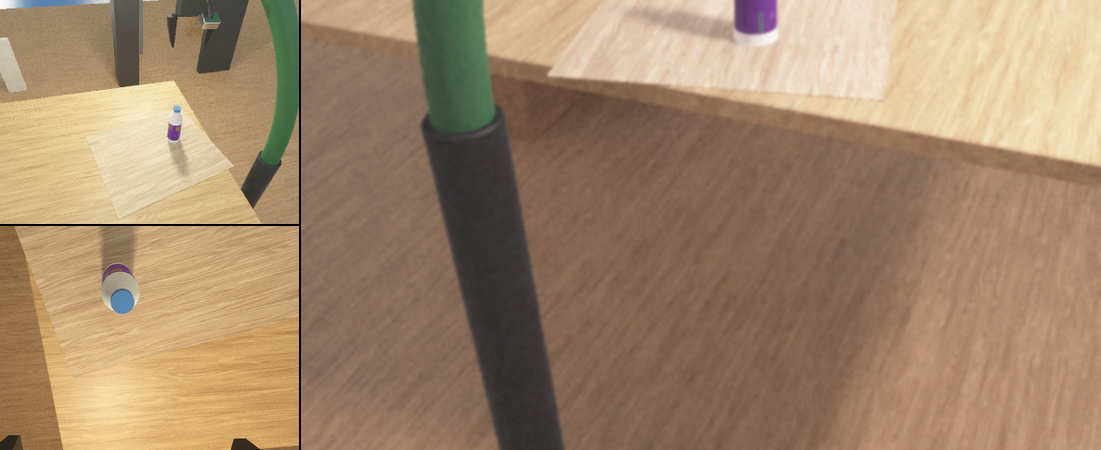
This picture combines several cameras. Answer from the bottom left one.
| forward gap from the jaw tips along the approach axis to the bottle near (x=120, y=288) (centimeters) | 26.6 |
